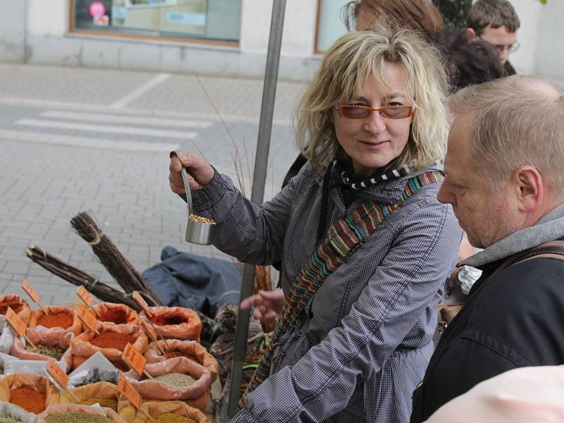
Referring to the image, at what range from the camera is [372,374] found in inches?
76.5

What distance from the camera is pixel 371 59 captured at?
200cm

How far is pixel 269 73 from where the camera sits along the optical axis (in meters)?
2.70

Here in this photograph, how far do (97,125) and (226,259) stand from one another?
463cm

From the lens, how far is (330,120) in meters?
2.22

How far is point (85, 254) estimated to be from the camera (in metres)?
5.63

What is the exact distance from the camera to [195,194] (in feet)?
7.61

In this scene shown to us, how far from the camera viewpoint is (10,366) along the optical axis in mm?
3102

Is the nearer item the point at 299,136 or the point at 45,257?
the point at 299,136

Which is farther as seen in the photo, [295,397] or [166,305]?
[166,305]

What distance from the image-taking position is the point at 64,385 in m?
2.88

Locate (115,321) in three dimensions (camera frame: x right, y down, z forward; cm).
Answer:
(-75, 49, 365)

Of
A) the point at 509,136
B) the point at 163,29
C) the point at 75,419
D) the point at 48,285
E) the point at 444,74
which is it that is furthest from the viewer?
the point at 163,29

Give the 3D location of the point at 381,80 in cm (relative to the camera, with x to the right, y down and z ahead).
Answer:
(25, -33, 201)

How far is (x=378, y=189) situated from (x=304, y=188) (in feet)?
1.02

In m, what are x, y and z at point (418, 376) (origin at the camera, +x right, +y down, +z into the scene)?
(0.34, 0.41, 2.03)

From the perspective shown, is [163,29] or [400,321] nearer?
[400,321]

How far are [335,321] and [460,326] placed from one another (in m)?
0.65

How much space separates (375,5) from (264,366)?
4.87ft

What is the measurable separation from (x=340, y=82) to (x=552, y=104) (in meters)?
0.78

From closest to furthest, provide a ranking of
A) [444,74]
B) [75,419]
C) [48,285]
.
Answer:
[444,74], [75,419], [48,285]

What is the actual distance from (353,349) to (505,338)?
60cm

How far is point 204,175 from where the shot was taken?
2.29 meters
